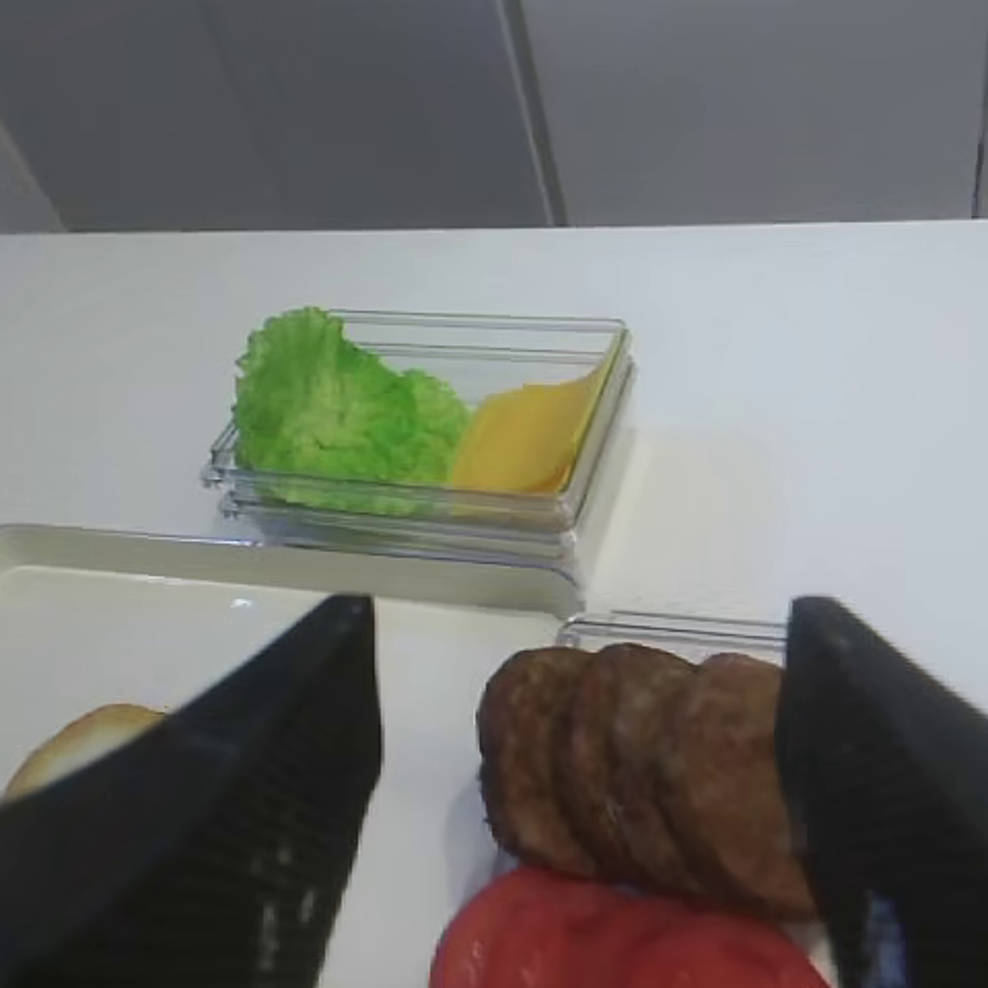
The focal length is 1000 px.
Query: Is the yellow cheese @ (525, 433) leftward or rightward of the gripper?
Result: left
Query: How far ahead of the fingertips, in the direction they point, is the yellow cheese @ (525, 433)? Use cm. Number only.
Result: 39.2
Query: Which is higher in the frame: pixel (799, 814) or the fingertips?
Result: the fingertips
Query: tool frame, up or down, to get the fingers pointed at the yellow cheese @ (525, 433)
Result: down
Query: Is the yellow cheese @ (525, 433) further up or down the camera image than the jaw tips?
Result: up
